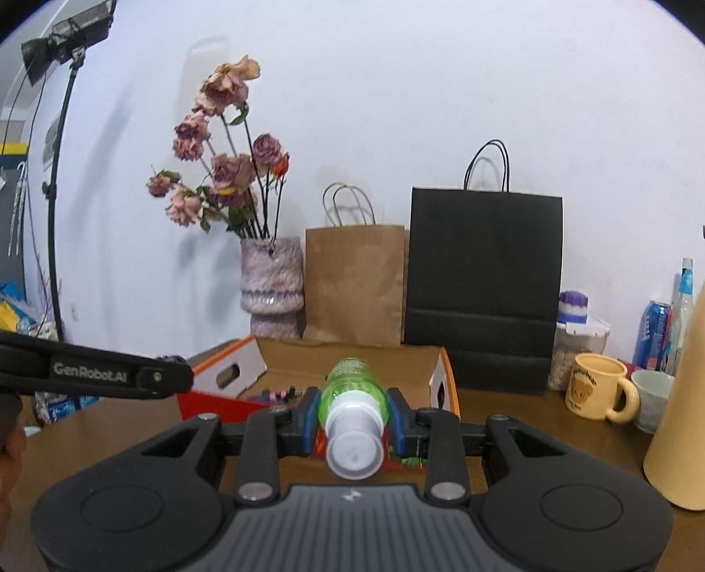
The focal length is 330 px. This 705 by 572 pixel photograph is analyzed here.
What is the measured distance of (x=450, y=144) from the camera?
0.55 metres

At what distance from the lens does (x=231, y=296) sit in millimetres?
802

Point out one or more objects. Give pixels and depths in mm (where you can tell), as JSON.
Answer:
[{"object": "yellow mug", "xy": [599, 391], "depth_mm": 372}, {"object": "green spray bottle", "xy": [352, 391], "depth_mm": 124}, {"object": "box", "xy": [445, 374], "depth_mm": 421}, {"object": "tall cream jug", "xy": [679, 418]}]

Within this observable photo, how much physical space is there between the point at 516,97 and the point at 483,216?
0.30 m

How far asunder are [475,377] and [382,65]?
2.177 ft

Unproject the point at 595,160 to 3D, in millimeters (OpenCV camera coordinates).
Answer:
(478, -312, 458)

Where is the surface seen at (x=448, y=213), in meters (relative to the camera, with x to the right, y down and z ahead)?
(0.151, -0.167, 0.490)

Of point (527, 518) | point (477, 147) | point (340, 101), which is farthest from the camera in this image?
point (340, 101)

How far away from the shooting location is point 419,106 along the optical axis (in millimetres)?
554

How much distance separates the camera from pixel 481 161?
1.780 feet

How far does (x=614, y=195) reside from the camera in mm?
460

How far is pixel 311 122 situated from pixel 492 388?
0.66m

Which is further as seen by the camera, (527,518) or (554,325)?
(554,325)

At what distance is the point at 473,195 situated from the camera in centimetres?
47.1

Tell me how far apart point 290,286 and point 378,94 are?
0.45m

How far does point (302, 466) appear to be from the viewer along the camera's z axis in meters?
0.33

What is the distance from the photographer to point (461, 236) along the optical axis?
0.49 meters

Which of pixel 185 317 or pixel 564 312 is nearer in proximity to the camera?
pixel 564 312
